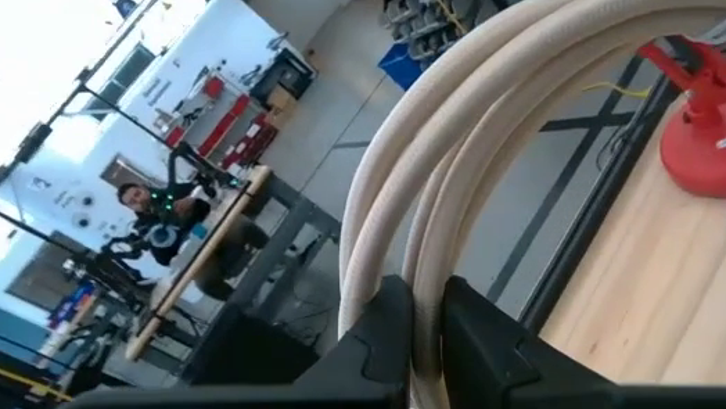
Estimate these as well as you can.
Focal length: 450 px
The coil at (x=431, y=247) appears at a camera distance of 0.09 m.
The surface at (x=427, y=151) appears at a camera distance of 0.08 m.
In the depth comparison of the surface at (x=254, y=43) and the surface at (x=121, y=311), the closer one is the surface at (x=121, y=311).
